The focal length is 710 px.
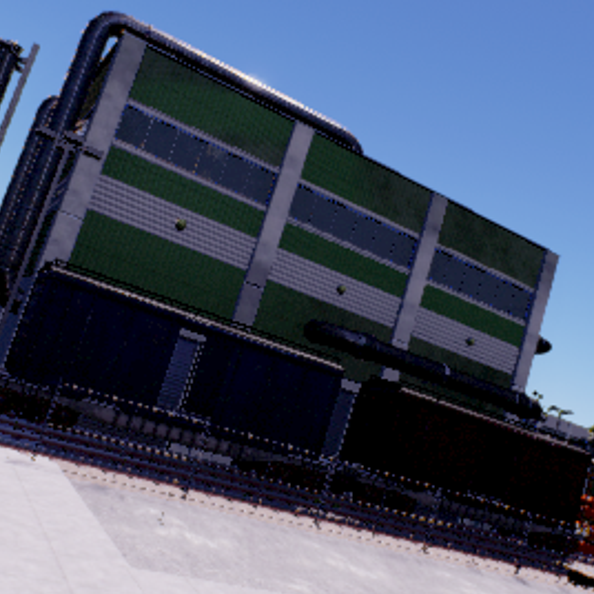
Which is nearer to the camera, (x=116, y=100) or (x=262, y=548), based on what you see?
(x=262, y=548)

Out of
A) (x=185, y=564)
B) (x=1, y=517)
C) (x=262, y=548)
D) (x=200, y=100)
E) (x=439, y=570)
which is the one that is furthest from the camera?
(x=200, y=100)

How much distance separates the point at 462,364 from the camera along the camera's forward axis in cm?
3570

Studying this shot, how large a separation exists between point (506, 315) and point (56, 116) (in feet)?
78.1

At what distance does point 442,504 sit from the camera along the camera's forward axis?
94.8 ft

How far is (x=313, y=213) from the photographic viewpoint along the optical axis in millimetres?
31904

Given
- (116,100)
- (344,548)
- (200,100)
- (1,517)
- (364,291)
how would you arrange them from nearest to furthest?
(1,517) < (344,548) < (116,100) < (200,100) < (364,291)

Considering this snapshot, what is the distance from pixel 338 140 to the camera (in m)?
33.2

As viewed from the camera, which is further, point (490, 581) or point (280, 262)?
point (280, 262)

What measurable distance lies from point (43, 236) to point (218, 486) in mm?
13978

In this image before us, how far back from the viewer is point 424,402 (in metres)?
28.2

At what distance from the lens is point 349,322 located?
1286 inches

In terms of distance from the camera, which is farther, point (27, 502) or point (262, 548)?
point (262, 548)

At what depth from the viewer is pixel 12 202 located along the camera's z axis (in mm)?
39311

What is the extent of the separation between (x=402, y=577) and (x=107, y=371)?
426 inches

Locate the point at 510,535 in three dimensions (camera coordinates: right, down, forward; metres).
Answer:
(11.06, 12.26, 36.79)

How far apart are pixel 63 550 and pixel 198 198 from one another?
19.9 m

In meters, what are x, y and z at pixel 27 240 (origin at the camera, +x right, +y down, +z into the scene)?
(-10.26, -2.19, 27.02)

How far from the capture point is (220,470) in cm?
2474

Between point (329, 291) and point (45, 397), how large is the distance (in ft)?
46.6

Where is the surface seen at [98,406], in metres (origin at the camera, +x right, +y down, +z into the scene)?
(-6.31, 3.46, 22.63)

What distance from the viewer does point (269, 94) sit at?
31504 millimetres

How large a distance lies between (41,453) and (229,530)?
5.26m
